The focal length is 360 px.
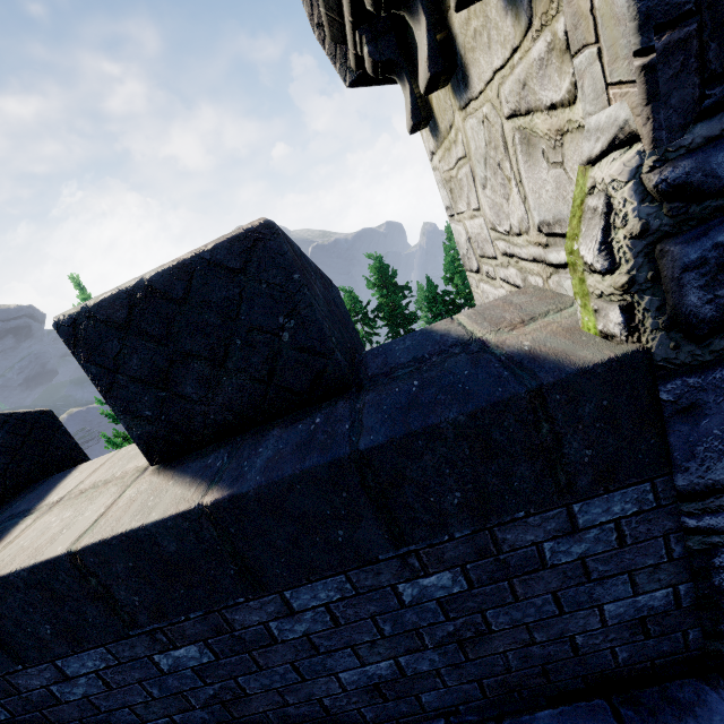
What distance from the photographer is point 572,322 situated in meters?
1.64

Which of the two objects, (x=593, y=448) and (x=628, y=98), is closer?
(x=628, y=98)

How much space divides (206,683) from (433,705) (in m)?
1.19

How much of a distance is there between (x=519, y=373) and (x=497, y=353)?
27cm

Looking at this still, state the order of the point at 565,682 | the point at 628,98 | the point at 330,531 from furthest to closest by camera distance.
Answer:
1. the point at 565,682
2. the point at 330,531
3. the point at 628,98

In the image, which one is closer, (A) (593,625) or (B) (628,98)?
(B) (628,98)

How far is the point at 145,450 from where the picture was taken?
2.17m

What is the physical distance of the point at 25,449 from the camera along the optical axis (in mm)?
3125

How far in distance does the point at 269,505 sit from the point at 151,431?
1077 millimetres

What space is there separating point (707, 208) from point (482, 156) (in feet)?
5.34

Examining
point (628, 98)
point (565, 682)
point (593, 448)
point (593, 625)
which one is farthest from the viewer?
point (565, 682)

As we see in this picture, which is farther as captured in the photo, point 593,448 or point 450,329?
point 450,329

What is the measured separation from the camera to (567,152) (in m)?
1.50

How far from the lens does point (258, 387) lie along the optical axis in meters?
2.02

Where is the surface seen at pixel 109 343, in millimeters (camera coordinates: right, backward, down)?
(-1368, -1958, -101)

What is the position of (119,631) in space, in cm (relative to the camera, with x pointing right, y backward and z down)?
(-119, -177, 132)

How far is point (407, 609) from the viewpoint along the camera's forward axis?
168cm

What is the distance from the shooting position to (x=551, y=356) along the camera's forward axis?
4.71 ft

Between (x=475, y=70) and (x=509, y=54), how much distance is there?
455 millimetres

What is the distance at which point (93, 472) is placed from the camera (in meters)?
2.63

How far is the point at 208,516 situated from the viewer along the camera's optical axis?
1.53 m

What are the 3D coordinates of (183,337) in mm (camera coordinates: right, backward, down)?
(-954, -1938, -130)

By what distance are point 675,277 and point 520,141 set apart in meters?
1.11
